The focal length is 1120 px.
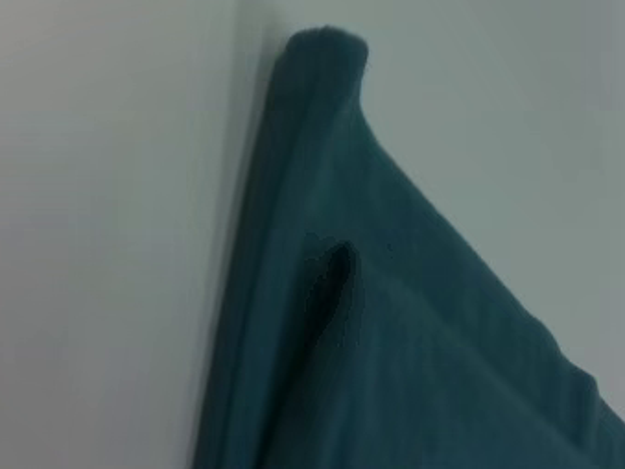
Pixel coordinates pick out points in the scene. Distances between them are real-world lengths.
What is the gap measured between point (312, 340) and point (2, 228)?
0.078 metres

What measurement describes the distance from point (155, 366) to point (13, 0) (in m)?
0.067

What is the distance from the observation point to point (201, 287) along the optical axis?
0.215m

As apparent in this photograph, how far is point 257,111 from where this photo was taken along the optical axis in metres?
0.246

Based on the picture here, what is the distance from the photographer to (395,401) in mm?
240

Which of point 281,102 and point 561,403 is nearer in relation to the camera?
point 281,102

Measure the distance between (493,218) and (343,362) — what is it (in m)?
0.149

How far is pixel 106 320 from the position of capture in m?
0.189

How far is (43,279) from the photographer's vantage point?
0.581 feet

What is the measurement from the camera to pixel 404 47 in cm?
32.5

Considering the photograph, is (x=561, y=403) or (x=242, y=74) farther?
(x=561, y=403)

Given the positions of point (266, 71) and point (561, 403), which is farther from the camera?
point (561, 403)

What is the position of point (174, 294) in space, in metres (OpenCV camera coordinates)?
(-0.026, 0.011, 0.207)

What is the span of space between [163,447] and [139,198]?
0.044m

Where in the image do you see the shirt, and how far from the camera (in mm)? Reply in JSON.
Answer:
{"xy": [323, 71], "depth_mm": 256}

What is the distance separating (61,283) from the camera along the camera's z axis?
0.593ft

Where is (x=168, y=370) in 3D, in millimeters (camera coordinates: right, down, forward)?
(-26, 24, 201)

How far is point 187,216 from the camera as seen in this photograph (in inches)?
8.47
